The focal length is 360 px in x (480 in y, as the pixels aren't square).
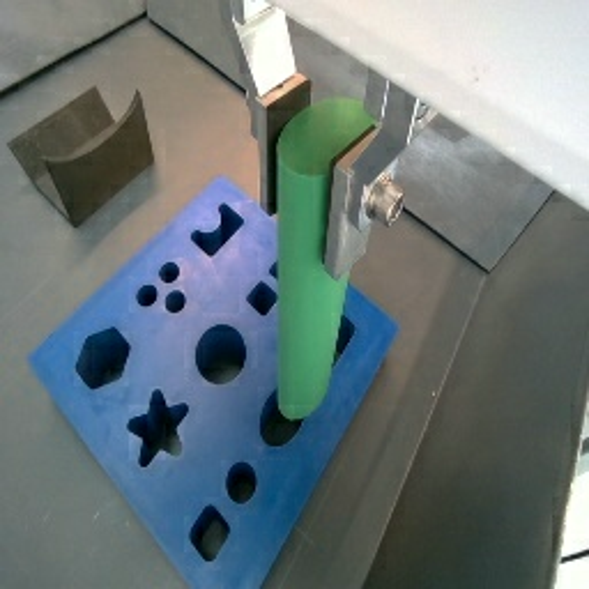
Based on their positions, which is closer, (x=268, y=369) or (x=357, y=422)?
(x=268, y=369)

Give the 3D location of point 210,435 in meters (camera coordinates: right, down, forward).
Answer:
(-0.060, 0.081, 0.280)

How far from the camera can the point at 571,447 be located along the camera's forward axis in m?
0.201

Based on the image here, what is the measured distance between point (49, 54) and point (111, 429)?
0.486 metres

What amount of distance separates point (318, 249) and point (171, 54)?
56.4cm

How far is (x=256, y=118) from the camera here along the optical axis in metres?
0.132

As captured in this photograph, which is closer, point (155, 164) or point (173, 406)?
point (173, 406)

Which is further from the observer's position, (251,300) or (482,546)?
(251,300)

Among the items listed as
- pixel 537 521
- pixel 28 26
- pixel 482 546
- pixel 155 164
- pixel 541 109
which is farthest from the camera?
pixel 28 26

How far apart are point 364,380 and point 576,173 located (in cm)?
25.8

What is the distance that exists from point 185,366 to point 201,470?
6.7 cm

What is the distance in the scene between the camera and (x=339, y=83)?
0.493 metres

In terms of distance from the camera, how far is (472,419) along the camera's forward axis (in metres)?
0.295

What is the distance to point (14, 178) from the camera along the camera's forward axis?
1.452 feet

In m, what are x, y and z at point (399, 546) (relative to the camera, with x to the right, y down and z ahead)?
(0.088, 0.147, 0.280)

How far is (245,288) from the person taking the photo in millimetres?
340

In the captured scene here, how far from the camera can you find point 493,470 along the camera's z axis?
242 millimetres

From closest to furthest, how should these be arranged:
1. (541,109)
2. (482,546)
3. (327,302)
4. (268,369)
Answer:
(541,109) < (327,302) < (482,546) < (268,369)

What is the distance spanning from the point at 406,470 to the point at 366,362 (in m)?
0.087

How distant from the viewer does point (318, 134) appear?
0.131 meters

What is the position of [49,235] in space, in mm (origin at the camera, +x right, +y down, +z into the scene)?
(-273, -53, 409)

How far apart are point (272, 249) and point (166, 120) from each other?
26.4 centimetres

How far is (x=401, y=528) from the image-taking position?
0.957 ft
